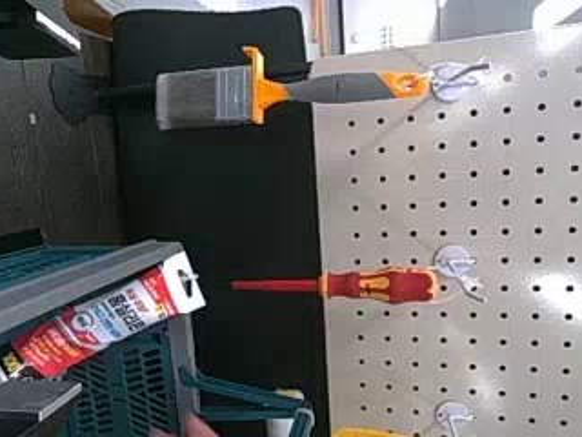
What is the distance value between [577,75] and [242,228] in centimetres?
36.0

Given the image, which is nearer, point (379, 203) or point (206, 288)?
point (379, 203)

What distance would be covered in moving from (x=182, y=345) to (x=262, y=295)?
0.135 m

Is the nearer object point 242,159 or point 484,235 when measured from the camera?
point 484,235

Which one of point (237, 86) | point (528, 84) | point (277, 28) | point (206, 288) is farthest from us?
point (206, 288)

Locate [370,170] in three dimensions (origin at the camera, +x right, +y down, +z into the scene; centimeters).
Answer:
(8.1, -5.0, 41.1)

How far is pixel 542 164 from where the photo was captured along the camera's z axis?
1.230 ft

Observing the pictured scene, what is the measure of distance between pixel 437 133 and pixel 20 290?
14.41 inches

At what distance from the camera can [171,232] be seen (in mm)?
490

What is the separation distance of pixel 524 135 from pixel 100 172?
18.46 inches

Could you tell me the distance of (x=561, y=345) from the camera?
0.396 meters

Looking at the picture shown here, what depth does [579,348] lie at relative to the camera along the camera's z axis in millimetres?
393

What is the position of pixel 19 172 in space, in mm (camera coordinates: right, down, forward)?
(-278, -47, 394)

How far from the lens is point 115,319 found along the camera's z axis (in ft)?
1.016

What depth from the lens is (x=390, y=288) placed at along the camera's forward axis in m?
0.340

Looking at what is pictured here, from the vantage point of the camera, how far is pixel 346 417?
1.511 feet

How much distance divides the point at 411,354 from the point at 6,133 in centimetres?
47.7

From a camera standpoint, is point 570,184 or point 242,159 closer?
point 570,184

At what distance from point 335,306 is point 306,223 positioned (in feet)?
0.327

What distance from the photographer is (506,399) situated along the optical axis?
41.7 centimetres

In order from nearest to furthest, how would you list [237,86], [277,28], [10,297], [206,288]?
[10,297]
[237,86]
[277,28]
[206,288]

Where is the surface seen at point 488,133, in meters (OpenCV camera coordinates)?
(0.189, -0.081, 0.381)

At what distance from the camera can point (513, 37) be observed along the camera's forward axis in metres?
0.364
